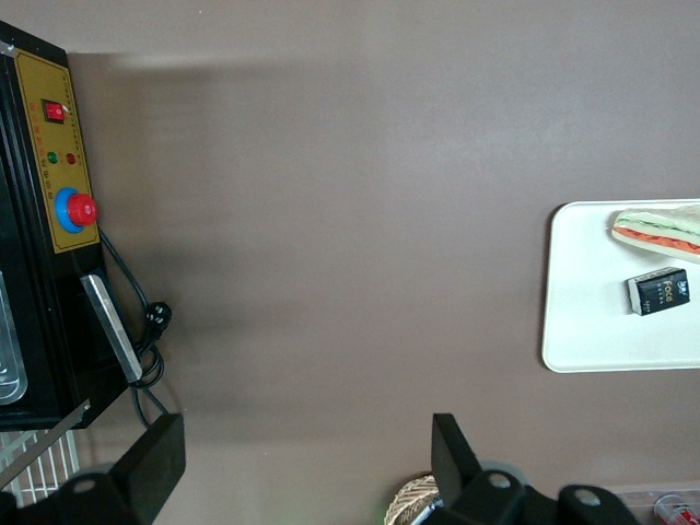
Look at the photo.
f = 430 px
Prompt: If I'm looking through this camera, how far away is pixel (x=513, y=255)? No need to be exact.
Response: about 0.59 m

Prompt: camera to pixel (x=372, y=447) distance pls
No need to be exact.
Response: about 0.65 m

Prompt: Estimate how far from the lens pixel (x=97, y=55) is. No need to be exact.
Response: about 0.53 m

Prompt: what is distance of pixel (x=595, y=226) to the camera
No need to be exact.
Response: about 0.57 m

Prompt: What is the true 3D distance from pixel (x=595, y=226) to pixel (x=513, y=255)? No need to be exact.
Response: about 0.11 m

Prompt: What is the distance between the camera and pixel (x=211, y=82)? No need to be exact.
Response: about 0.54 m

